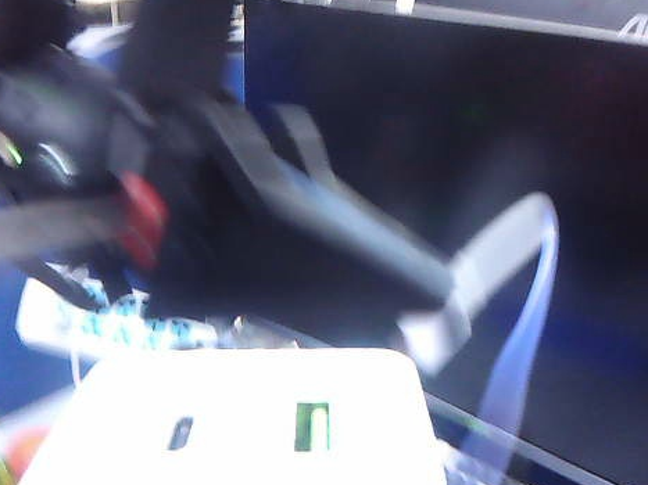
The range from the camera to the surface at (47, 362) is 83.1cm.
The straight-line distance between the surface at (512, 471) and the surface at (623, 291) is 32.6cm.
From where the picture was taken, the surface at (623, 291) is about 47.2cm away.
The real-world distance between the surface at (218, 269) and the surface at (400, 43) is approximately 38.8cm.
